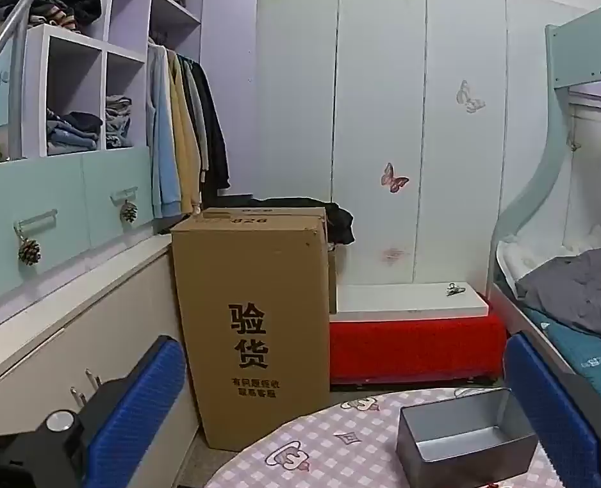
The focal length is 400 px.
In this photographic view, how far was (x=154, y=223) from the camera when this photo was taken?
47.86 inches

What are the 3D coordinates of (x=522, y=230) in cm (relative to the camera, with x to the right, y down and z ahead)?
(103.2, -5.4, 164.4)

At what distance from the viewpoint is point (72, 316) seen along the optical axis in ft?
2.21

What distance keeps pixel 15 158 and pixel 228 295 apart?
677mm

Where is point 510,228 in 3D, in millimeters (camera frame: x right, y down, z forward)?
(962, -63, 1642)

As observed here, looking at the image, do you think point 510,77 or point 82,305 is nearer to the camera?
point 82,305

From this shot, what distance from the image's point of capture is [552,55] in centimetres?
138.3

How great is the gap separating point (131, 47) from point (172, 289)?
0.76 metres

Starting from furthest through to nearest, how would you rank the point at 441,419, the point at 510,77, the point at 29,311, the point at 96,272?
the point at 510,77
the point at 96,272
the point at 29,311
the point at 441,419

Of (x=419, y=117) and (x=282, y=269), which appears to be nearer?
(x=282, y=269)

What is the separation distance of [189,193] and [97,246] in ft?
1.39

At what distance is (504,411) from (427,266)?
1.38 m

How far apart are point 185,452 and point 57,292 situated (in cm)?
73.0

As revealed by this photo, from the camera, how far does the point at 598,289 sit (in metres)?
1.18

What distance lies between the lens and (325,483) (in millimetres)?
380

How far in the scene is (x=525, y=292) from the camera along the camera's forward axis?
137.4 cm

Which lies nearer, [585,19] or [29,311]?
[29,311]

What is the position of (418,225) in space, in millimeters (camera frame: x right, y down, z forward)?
(524, -83, 1707)

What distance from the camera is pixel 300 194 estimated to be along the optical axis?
5.639ft

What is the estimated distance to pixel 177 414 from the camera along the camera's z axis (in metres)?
1.12

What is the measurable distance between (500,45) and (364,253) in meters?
1.15

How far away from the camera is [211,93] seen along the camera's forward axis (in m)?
1.54

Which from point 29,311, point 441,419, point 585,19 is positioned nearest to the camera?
point 441,419
